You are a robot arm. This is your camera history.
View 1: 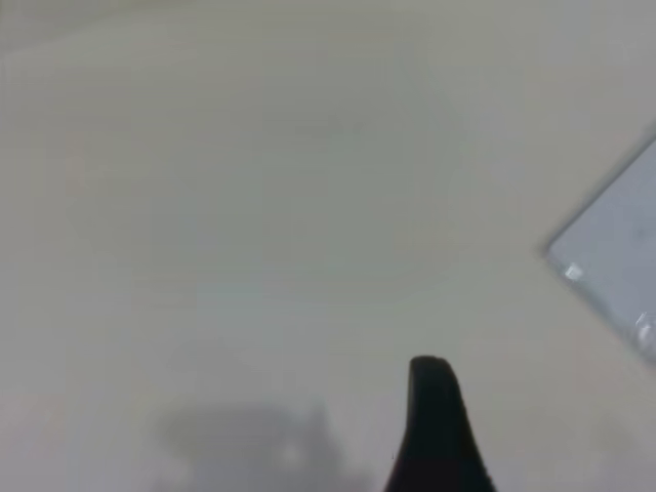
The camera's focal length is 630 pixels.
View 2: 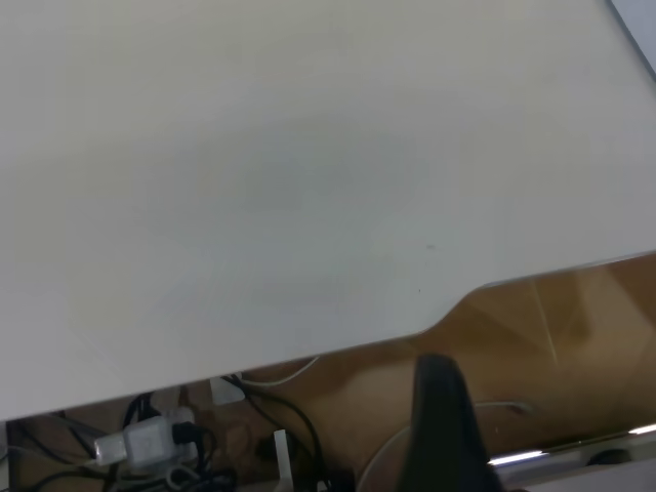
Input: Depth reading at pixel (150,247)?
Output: 44.2 centimetres
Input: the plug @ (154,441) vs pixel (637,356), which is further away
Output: Pixel (637,356)
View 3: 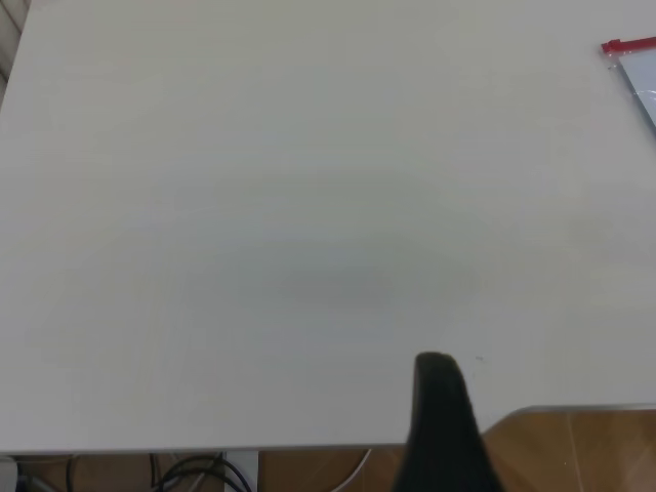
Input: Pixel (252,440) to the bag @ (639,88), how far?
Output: 45.2 centimetres
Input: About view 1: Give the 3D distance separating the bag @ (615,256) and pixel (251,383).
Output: 33.3 centimetres
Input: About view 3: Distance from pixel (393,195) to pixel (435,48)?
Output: 16.9 centimetres
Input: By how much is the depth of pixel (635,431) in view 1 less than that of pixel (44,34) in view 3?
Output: 8.6 centimetres
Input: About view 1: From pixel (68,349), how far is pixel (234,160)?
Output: 20.6 centimetres
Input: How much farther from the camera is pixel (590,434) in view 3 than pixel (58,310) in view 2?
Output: 70.7 centimetres
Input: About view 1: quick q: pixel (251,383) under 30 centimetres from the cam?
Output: Nope
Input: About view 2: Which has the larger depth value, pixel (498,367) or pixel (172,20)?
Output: Pixel (498,367)
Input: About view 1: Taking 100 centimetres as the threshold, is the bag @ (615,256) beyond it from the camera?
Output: Nope
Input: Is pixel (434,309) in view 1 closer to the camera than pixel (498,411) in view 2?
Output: Yep
